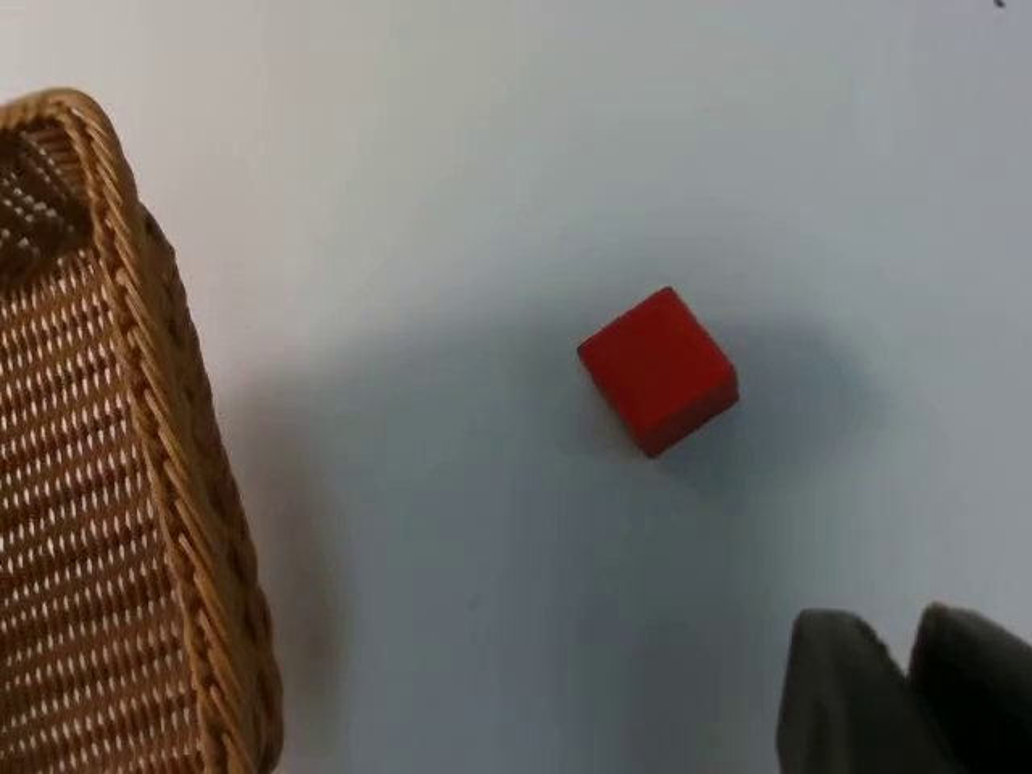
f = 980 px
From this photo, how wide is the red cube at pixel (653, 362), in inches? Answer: ~2.0 in
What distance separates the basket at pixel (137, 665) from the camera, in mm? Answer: ~415 mm
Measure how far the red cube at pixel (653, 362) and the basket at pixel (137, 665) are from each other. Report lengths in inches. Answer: ~9.9 in
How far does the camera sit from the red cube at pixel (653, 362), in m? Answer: ~0.415 m
